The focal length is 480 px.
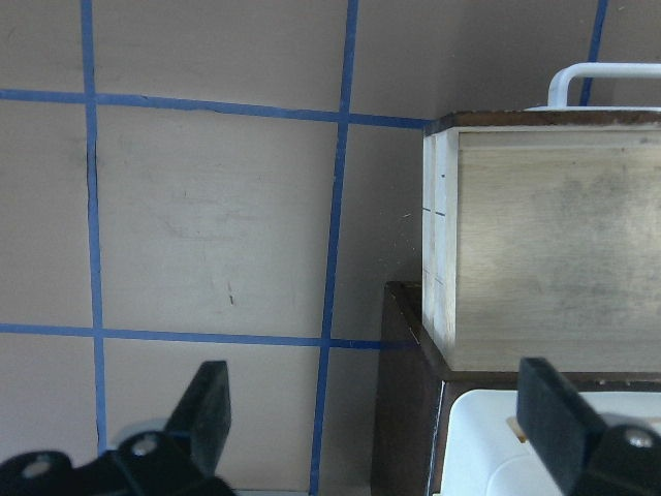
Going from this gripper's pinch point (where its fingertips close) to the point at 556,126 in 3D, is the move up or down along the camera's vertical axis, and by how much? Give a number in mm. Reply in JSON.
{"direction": "up", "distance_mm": 115}

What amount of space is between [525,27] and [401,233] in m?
0.233

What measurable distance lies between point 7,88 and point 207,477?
1.651 feet

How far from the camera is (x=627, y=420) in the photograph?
0.289 m

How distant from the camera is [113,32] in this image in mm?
444

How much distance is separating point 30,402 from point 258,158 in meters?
0.366

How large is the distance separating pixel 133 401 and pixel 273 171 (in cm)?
29.7

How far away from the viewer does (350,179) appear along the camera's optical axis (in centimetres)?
49.0

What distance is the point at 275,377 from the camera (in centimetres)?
53.5

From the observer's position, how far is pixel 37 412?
0.526m

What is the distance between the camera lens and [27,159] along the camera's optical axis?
1.526 feet

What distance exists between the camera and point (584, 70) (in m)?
0.332

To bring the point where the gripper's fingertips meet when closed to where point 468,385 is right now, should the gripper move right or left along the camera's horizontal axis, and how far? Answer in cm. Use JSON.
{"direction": "right", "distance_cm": 7.1}

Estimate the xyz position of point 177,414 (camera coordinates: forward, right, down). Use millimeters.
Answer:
(112, -38, 39)

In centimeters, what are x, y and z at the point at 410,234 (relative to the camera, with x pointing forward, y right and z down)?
(50.8, 7.5, -1.3)

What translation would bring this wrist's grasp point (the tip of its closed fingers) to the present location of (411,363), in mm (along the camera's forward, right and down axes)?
(230, 47, 55)

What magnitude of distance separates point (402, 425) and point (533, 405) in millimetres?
305

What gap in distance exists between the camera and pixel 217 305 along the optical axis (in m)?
0.512

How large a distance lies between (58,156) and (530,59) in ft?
1.545

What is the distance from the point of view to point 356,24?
45.7 centimetres

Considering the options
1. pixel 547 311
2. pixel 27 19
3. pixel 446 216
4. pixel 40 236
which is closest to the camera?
pixel 446 216

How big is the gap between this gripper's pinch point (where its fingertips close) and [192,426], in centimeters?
6.6

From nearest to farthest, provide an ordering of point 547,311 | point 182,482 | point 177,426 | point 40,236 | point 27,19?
1. point 182,482
2. point 177,426
3. point 547,311
4. point 27,19
5. point 40,236

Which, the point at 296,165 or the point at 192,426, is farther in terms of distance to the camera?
the point at 296,165

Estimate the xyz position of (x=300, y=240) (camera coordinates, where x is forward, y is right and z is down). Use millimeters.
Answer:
(501, -40, -7)

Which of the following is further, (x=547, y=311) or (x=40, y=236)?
(x=40, y=236)
